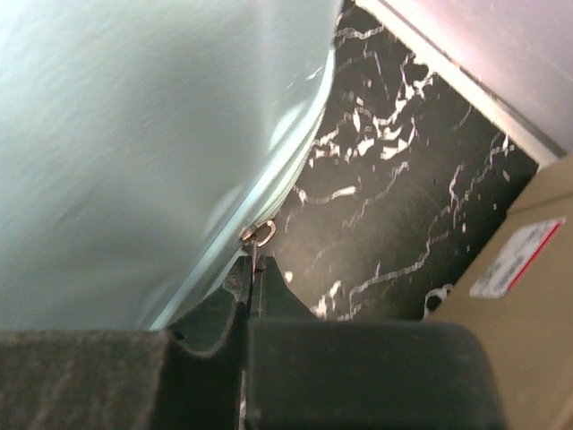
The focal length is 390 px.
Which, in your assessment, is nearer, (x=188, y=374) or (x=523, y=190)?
(x=188, y=374)

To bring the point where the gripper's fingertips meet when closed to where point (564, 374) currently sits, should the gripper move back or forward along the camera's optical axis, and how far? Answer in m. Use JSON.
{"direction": "back", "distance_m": 0.039}

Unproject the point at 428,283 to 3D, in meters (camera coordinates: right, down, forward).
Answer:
(0.100, 0.048, 0.276)

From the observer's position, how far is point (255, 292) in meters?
0.11

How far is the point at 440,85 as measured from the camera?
0.30 metres

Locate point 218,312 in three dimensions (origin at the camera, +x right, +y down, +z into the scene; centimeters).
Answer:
(-1.6, 2.2, 8.9)

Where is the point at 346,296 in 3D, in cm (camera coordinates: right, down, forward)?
(4.2, 5.7, 26.9)

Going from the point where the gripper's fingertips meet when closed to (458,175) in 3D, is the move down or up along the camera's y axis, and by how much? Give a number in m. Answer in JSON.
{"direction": "up", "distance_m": 0.049}

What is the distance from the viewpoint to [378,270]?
0.27m

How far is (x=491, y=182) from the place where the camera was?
0.29 meters

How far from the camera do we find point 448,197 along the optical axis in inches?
11.35

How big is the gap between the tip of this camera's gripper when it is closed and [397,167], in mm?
177

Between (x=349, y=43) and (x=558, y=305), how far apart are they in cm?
23.2

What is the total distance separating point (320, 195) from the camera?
280 millimetres

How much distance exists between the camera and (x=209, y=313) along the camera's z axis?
8.7 cm

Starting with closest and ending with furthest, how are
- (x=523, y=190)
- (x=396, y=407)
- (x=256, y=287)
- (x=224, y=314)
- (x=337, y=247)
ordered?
(x=396, y=407), (x=224, y=314), (x=256, y=287), (x=337, y=247), (x=523, y=190)

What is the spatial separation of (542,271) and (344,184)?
134 mm

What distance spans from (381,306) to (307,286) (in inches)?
2.11

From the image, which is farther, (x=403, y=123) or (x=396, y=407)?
(x=403, y=123)

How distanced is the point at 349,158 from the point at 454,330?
260mm

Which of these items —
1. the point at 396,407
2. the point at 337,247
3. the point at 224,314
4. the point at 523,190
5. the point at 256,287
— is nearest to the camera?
the point at 396,407

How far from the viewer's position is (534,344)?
149 mm

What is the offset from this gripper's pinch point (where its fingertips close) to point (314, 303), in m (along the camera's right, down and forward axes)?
(0.031, 0.041, 0.117)

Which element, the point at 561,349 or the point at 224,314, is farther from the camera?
the point at 561,349

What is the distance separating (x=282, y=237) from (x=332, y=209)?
4.2cm

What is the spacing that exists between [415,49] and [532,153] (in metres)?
0.12

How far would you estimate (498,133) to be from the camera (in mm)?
301
